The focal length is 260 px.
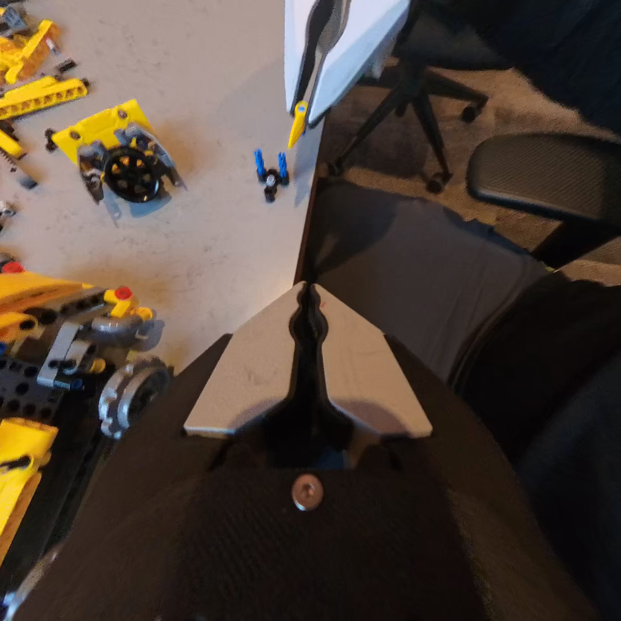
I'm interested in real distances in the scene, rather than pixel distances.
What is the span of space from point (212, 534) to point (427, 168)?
1232 mm

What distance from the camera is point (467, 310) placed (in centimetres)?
26.4

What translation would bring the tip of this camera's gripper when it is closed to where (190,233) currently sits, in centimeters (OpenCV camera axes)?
(-8.4, -3.9, 3.1)

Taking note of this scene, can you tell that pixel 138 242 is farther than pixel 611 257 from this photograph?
No

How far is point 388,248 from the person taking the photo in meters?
0.289

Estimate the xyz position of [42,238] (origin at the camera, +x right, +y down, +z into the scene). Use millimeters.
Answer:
(-185, -50, 180)

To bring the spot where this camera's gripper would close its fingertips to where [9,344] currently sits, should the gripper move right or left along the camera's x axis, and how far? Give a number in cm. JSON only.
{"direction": "left", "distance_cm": 15.5}

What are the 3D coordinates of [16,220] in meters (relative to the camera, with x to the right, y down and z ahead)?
(-0.206, -0.063, 0.183)

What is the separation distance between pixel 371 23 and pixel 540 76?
0.218m

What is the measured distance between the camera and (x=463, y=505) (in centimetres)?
4.9

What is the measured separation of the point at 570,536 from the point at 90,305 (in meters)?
0.284

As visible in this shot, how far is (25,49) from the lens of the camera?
0.214 metres

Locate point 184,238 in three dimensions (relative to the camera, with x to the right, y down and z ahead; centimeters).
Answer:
(-8.8, -5.0, 18.2)

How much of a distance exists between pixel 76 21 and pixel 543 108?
1592 mm

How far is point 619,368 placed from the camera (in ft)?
0.515

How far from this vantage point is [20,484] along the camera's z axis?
0.352 feet

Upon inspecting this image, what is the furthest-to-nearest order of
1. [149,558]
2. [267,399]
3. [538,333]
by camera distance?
[538,333]
[267,399]
[149,558]

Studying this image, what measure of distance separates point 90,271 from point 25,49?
213mm

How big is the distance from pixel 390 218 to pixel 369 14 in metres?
0.195

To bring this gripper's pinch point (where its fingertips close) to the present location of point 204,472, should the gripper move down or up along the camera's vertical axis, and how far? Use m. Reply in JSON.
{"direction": "down", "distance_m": 0.050}

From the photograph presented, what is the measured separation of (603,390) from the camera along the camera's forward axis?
154 millimetres

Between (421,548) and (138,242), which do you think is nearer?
(421,548)

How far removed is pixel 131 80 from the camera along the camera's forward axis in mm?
219

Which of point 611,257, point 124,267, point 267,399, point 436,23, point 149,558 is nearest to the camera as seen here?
point 149,558

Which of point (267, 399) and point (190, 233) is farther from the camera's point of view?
point (190, 233)

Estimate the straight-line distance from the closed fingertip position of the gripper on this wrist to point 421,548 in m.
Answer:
0.123

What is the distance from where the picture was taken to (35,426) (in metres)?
0.116
